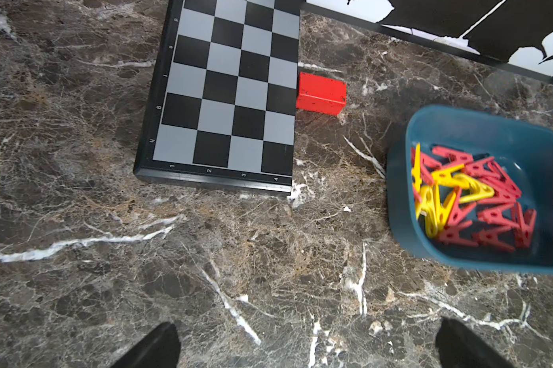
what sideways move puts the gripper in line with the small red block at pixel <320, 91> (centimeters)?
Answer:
1.8cm to the right.
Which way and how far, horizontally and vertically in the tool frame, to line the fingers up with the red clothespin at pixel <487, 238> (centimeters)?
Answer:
22.6cm to the right and 12.0cm down.
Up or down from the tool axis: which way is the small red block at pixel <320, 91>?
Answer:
Up.
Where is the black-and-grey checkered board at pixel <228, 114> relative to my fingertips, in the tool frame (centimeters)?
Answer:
7.6cm to the left, 2.3cm up and 20.4cm forward.
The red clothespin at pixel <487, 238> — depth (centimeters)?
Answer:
Around 33.0cm.
